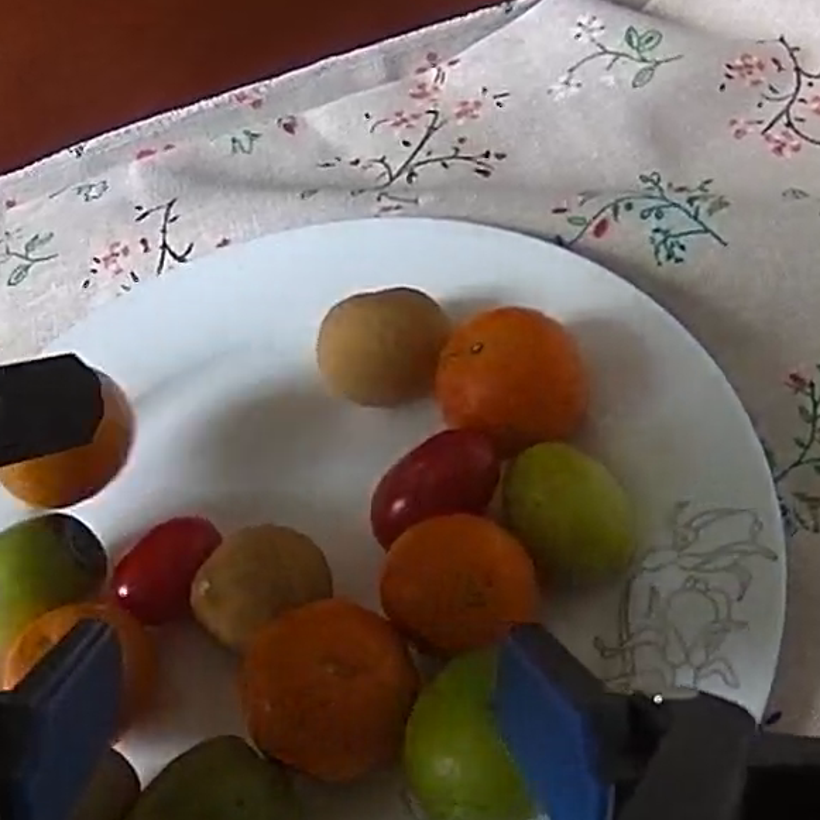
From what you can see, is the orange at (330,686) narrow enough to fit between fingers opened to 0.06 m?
yes
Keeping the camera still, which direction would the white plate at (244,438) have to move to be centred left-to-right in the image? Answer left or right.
right
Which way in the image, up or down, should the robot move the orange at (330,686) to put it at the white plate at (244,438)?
up
